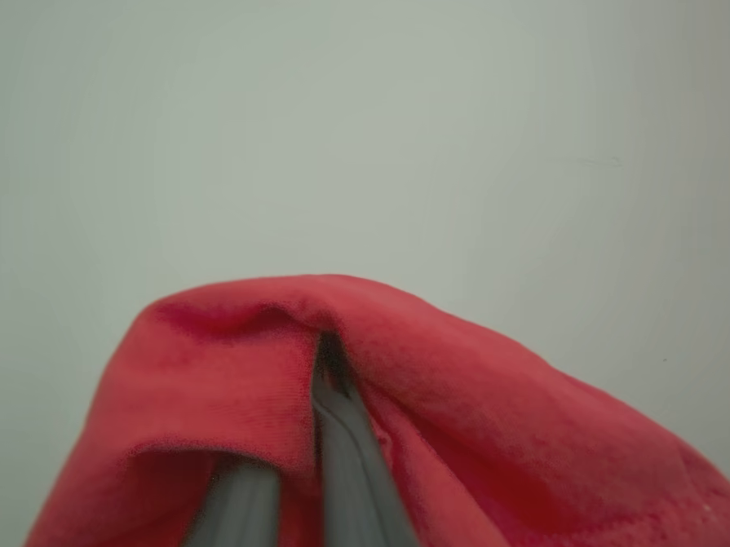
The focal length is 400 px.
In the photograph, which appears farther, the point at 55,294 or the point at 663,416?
the point at 663,416

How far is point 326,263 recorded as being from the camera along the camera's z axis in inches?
23.11

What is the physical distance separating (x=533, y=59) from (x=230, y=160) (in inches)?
17.34

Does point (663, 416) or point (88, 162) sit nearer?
point (88, 162)

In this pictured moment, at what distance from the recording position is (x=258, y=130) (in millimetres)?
571

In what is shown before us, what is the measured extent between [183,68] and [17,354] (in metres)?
0.499

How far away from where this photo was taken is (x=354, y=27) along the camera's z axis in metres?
0.579

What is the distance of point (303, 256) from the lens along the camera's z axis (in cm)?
58.3

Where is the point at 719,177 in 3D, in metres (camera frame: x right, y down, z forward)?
(0.504, -0.136, 0.634)

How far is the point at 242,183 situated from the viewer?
0.571 m

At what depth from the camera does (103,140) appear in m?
0.548

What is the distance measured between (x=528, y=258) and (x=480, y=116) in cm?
21.3

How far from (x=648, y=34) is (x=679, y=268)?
1.077 feet

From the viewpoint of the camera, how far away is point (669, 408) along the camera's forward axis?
0.645 meters

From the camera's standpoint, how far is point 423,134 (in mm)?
594

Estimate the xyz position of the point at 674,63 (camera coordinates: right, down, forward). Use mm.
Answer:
(424, -289, 617)

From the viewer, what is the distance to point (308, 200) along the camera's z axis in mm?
582

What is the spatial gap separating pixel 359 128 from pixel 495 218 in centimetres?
23.2

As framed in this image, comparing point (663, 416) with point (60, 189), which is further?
point (663, 416)

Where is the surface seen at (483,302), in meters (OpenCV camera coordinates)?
(0.171, 0.044, 0.612)

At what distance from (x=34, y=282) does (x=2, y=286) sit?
0.177ft
